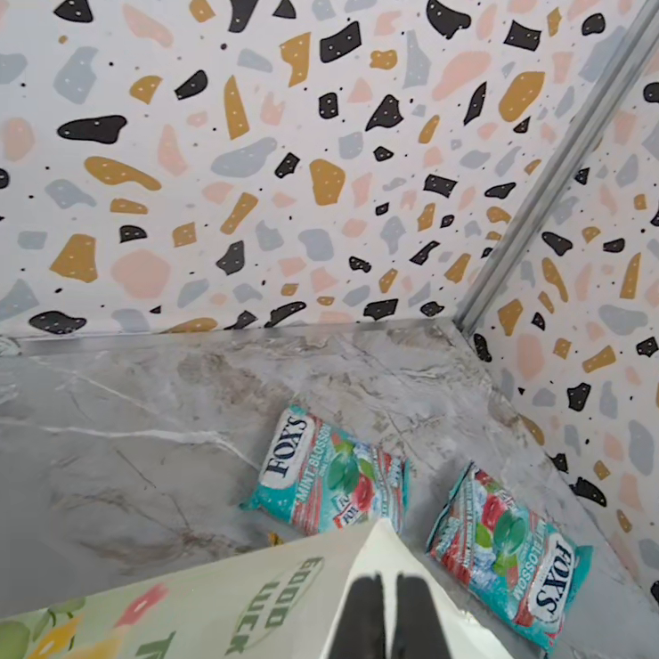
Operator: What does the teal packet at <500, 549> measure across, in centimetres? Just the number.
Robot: 14.5
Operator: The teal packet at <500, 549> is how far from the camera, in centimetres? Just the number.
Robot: 57.6
